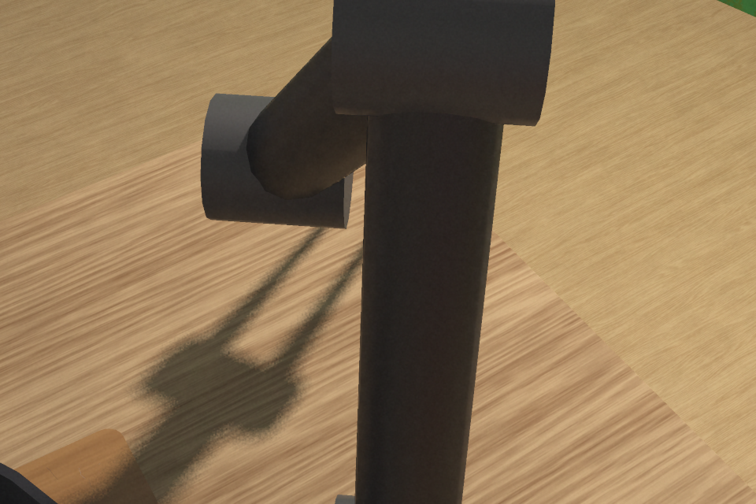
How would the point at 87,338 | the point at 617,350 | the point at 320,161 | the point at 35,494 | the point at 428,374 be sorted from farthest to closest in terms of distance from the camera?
the point at 617,350 > the point at 87,338 > the point at 35,494 > the point at 320,161 > the point at 428,374

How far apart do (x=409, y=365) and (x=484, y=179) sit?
0.099 metres

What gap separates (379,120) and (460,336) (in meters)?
0.114

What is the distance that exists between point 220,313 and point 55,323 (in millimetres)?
135

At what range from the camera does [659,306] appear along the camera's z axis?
2046mm

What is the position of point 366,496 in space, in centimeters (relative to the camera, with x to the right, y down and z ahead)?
(-0.6, 12.7, 57.1)

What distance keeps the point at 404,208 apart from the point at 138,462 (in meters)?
0.439

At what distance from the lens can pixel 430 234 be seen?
0.466 meters

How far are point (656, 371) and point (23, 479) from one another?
1.397 meters

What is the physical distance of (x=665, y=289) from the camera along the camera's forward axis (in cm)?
207.5

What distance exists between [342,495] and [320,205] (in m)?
0.168

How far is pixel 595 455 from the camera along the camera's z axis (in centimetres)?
82.7

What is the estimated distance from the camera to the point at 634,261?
2.122 m

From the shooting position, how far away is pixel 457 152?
1.460ft

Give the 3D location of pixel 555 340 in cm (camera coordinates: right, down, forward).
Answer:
(14.5, 7.3, 90.0)

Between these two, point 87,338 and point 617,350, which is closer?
point 87,338

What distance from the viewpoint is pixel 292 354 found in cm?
88.6

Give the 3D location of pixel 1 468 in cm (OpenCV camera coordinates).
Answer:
(-26.2, 15.1, 76.7)

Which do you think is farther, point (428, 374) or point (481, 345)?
point (481, 345)

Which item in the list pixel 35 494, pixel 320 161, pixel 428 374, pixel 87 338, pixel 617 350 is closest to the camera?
pixel 428 374

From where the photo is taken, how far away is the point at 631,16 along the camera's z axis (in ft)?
8.716

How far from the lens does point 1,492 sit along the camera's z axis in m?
0.787

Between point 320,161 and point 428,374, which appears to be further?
point 320,161
